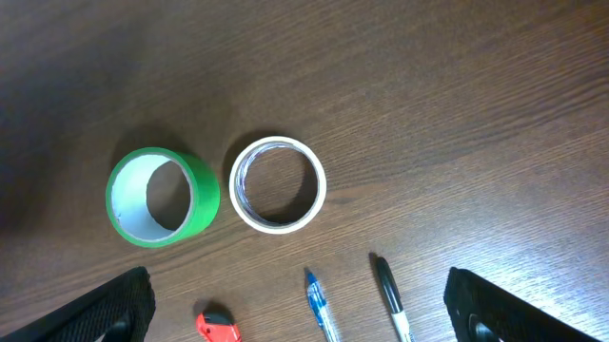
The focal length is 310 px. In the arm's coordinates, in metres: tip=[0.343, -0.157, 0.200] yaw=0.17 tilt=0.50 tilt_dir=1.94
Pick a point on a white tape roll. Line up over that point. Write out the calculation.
White tape roll: at (271, 142)
Going straight down, the gripper lands at: (325, 219)
Offset right in the picture ≈ -0.050 m
Offset up in the picture ≈ 0.074 m
Picture right, in the arm's axes = (cos(yaw), sin(yaw)) = (cos(0.17), sin(0.17)) = (0.986, 0.169)
Picture up, in the arm's axes = (-sin(yaw), cos(yaw)) = (-0.169, 0.986)
Move = offset right × picture right + offset up × picture up = -0.050 × (0.986, 0.169) + 0.074 × (-0.169, 0.986) = (-0.062, 0.065) m
New position = tip + move = (0.343, -0.157) + (-0.062, 0.065) = (0.281, -0.092) m
Length of the move = √((-0.062)² + 0.065²) = 0.090 m
Lined up already (within 0.02 m)? 0.090 ≥ 0.02, so no
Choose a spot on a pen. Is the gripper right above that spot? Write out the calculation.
Pen: at (383, 272)
Going straight down, the gripper lands at: (325, 219)
Offset right in the picture ≈ 0.055 m
Offset up in the picture ≈ -0.047 m
Picture right, in the arm's axes = (cos(yaw), sin(yaw)) = (cos(0.17), sin(0.17)) = (0.986, 0.169)
Picture up, in the arm's axes = (-sin(yaw), cos(yaw)) = (-0.169, 0.986)
Move = offset right × picture right + offset up × picture up = 0.055 × (0.986, 0.169) + (-0.047) × (-0.169, 0.986) = (0.062, -0.037) m
New position = tip + move = (0.343, -0.157) + (0.062, -0.037) = (0.405, -0.194) m
Length of the move = √(0.062² + (-0.037)²) = 0.072 m
Lined up (within 0.02 m)? 0.072 ≥ 0.02, so no
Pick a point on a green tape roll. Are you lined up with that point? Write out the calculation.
Green tape roll: at (140, 229)
Going straight down, the gripper lands at: (325, 219)
Offset right in the picture ≈ -0.174 m
Offset up in the picture ≈ -0.009 m
Picture right, in the arm's axes = (cos(yaw), sin(yaw)) = (cos(0.17), sin(0.17)) = (0.986, 0.169)
Picture up, in the arm's axes = (-sin(yaw), cos(yaw)) = (-0.169, 0.986)
Move = offset right × picture right + offset up × picture up = -0.174 × (0.986, 0.169) + (-0.009) × (-0.169, 0.986) = (-0.170, -0.038) m
New position = tip + move = (0.343, -0.157) + (-0.170, -0.038) = (0.173, -0.195) m
Length of the move = √((-0.170)² + (-0.038)²) = 0.174 m
Lined up (within 0.02 m)? 0.174 ≥ 0.02, so no
